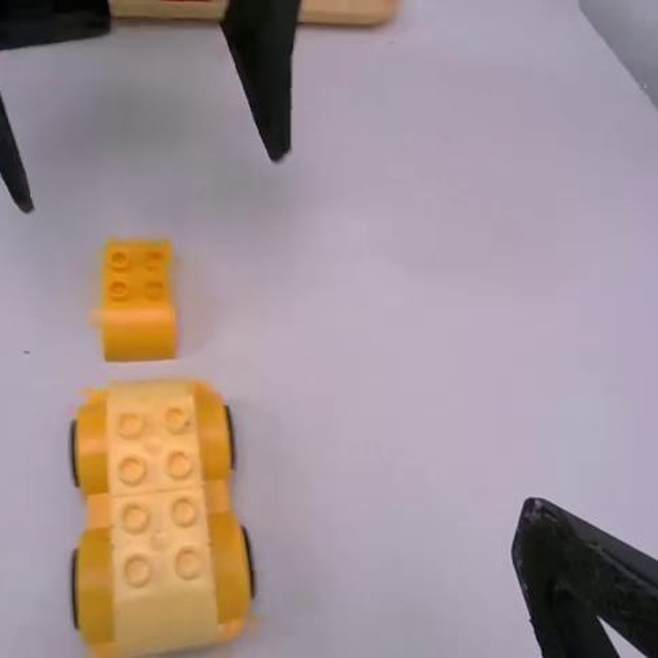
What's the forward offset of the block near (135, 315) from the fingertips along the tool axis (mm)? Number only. 142
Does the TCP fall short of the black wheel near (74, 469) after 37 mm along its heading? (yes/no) yes
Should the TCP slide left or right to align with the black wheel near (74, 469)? left
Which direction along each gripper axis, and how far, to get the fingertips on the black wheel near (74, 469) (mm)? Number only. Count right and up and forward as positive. [-68, -62, 91]
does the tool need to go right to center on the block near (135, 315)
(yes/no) no
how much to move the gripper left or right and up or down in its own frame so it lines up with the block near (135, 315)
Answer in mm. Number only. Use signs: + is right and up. [-51, -21]
